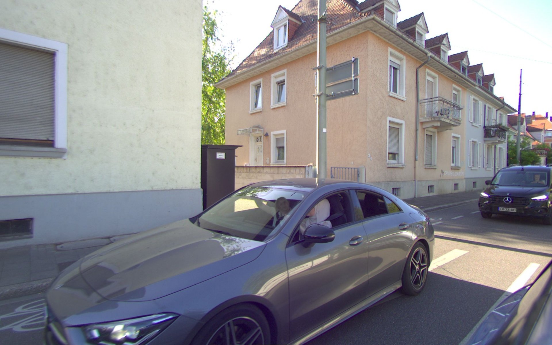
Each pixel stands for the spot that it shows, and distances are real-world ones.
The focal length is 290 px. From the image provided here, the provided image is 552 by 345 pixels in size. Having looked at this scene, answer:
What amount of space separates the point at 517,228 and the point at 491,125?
19.8 metres

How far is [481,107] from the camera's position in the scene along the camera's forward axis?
22.3 metres

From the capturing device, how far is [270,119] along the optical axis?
55.6 ft

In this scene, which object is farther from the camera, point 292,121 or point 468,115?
point 468,115

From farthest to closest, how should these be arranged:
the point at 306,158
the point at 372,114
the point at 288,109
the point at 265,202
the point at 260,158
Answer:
1. the point at 260,158
2. the point at 288,109
3. the point at 306,158
4. the point at 372,114
5. the point at 265,202

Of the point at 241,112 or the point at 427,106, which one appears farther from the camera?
the point at 241,112

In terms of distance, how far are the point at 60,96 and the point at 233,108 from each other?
15.1m

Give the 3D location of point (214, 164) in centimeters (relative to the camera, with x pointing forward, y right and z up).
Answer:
(750, -152, 11)

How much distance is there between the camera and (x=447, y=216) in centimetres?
962

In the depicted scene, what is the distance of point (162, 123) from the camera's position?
6.63 metres

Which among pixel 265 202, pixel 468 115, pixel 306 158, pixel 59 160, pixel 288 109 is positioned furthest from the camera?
pixel 468 115

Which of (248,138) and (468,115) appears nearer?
(248,138)

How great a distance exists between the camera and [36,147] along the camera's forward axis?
5.04 m

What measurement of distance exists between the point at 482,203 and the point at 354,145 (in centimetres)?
506

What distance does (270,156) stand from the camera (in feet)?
55.9

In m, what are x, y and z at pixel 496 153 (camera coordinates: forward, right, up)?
(25.07, 19.66, 1.36)

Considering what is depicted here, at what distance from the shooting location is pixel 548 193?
836 centimetres

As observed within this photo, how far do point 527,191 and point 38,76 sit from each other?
1249cm

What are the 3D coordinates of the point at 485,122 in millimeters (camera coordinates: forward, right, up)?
(23247, 17368, 3666)

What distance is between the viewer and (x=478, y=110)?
882 inches

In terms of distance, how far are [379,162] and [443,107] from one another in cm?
540

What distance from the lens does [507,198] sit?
8.70 meters

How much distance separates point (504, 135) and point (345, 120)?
749 inches
